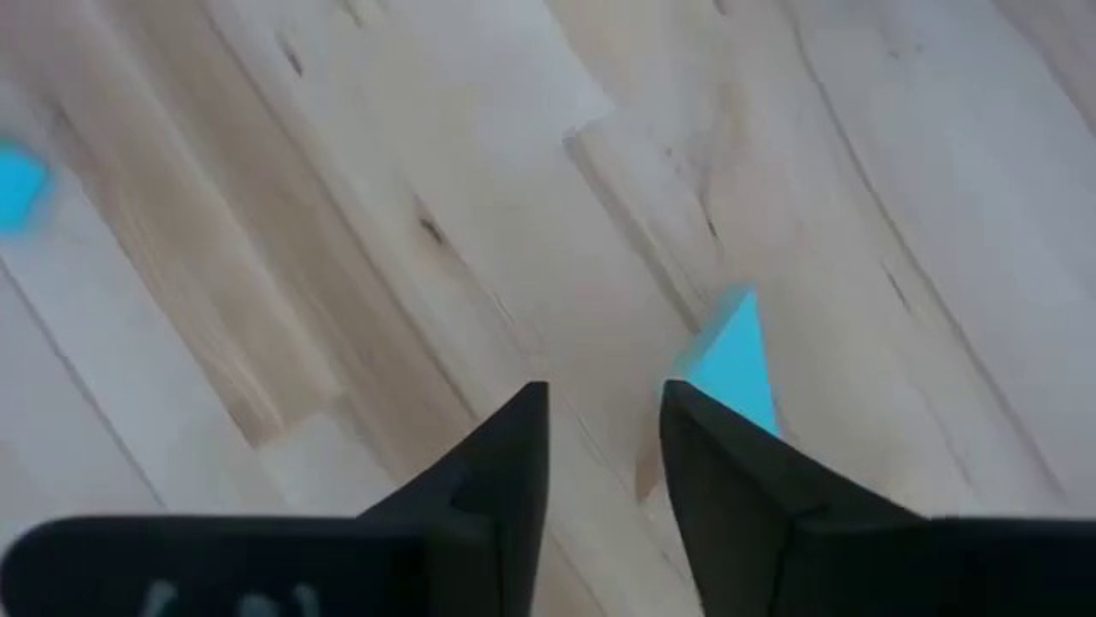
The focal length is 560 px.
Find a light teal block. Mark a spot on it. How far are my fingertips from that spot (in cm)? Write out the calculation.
Where the fingertips would meet: at (611, 405), depth ~ 10.9 cm
Light teal block: at (721, 365), depth ~ 17.4 cm
Ahead = object depth - fingertip depth = 17.4 - 10.9 = 6.5 cm
Right of the fingertips ~ 4.1 cm
Down from the fingertips ~ -0.1 cm
Distance = sqrt(ahead**2 + right**2 + down**2) = sqrt(6.5**2 + 4.1**2 + (-0.1)**2) = 7.7 cm
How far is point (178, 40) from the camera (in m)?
0.197
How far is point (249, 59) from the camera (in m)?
0.194
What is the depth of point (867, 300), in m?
0.179
